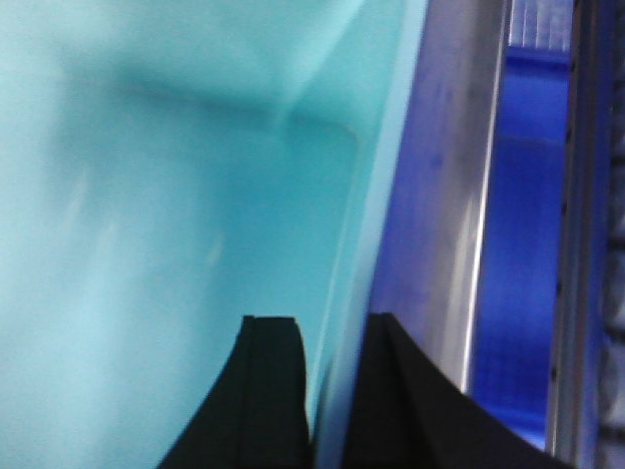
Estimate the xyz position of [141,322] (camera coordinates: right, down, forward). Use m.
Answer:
(-0.069, 0.035, 0.202)

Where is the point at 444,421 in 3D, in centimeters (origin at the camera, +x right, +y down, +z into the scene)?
(2.0, 2.8, 7.6)

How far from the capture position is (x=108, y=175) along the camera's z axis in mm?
206

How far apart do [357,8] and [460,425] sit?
0.131m

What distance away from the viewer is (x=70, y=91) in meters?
0.216

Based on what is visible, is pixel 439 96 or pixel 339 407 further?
pixel 439 96

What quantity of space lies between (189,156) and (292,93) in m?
0.051

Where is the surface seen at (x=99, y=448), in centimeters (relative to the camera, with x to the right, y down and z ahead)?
(-8.2, 8.3, 19.6)

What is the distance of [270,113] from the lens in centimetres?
21.8

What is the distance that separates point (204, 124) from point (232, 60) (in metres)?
0.032

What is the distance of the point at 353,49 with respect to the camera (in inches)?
6.70

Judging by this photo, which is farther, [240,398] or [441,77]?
[441,77]

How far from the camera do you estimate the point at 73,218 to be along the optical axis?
0.668 feet

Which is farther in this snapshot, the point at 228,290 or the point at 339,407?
the point at 228,290

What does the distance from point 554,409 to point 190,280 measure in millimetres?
170

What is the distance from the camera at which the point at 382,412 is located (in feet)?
0.281

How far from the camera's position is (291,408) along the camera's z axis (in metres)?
0.083

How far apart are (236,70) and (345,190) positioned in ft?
0.221

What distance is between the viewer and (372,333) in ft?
0.344

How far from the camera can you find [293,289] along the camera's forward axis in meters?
0.207

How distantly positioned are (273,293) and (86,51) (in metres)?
0.128
